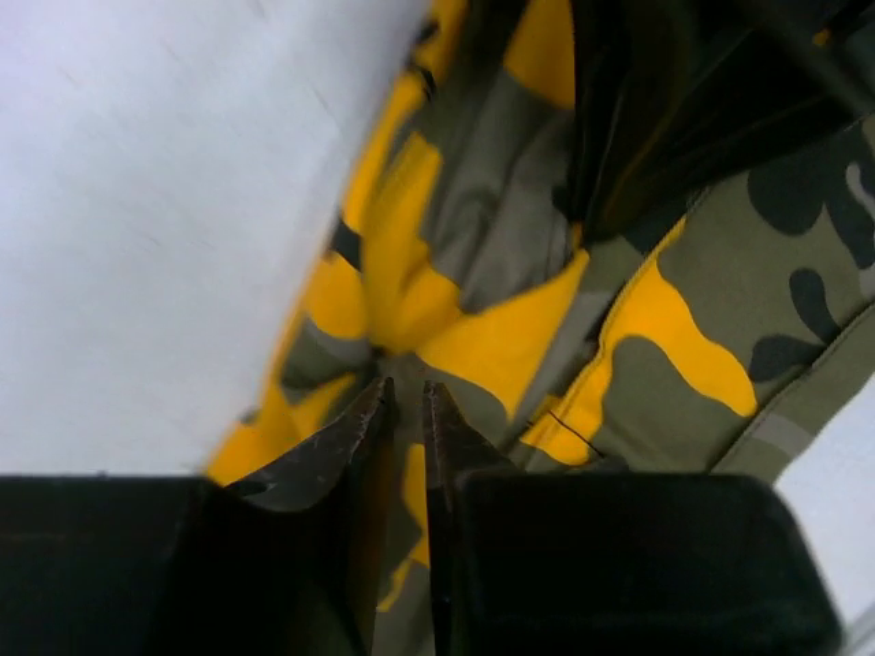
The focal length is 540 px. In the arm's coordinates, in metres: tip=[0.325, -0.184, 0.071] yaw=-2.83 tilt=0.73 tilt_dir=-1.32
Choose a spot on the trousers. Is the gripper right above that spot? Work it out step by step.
Trousers: pixel (656, 315)
Where the gripper would land: (406, 369)
Gap right in the picture ≈ 0.091 m
Gap up in the picture ≈ 0.017 m
Picture right, in the arm's axes = (cos(yaw), sin(yaw)) = (cos(-2.83), sin(-2.83)) = (-0.952, -0.307)
Picture up, in the arm's axes = (-sin(yaw), cos(yaw)) = (0.307, -0.952)
Move = gap right * picture right + gap up * picture up = 0.091 * (-0.952, -0.307) + 0.017 * (0.307, -0.952) = (-0.081, -0.044) m
Target = tip + move = (0.325, -0.184) + (-0.081, -0.044) = (0.244, -0.228) m
Distance to move = sqrt((-0.081)^2 + (-0.044)^2) = 0.092 m
Lined up (within 0.02 m)? 0.092 >= 0.02, so no
